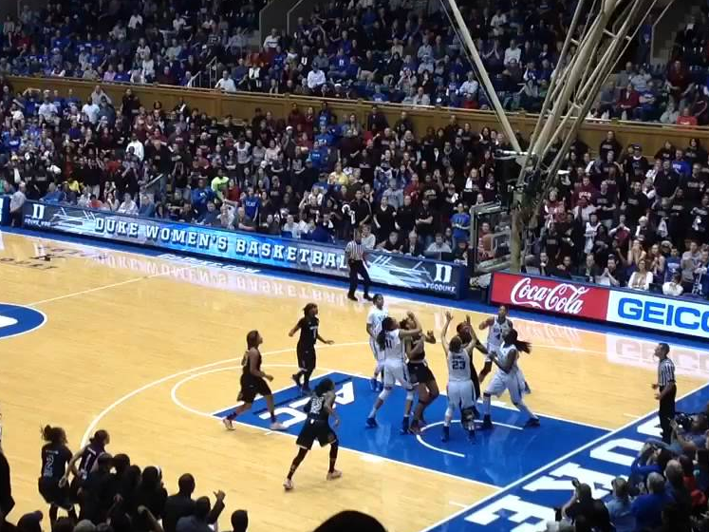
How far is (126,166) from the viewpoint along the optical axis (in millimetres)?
33789

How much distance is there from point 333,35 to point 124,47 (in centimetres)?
695

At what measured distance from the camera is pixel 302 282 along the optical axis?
93.4ft

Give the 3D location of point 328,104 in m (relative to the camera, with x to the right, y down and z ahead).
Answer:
(-0.65, -4.09, 33.56)

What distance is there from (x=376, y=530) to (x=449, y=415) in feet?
50.3

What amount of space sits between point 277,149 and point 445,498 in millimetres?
17181

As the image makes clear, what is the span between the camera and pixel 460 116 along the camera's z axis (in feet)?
103

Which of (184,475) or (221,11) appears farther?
(221,11)

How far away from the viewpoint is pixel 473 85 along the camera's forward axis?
31.4 m

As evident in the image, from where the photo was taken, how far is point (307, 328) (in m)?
19.2

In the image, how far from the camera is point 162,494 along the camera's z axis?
12.1 meters

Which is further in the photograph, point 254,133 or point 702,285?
point 254,133

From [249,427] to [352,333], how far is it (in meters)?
5.62

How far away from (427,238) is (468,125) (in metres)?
3.64

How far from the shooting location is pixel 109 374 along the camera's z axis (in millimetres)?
21157

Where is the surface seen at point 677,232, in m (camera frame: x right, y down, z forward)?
(6.30, -0.66, 25.94)

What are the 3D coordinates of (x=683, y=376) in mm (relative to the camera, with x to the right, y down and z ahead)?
(5317, 1784, 21504)

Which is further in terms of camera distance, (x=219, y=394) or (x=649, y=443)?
(x=219, y=394)

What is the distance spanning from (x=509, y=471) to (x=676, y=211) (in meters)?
10.5

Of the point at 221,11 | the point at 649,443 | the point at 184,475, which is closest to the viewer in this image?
the point at 184,475

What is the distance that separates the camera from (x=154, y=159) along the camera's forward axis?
112ft

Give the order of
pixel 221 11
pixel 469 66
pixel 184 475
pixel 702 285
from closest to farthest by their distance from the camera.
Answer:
pixel 184 475 < pixel 702 285 < pixel 469 66 < pixel 221 11

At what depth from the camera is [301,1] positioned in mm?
39169
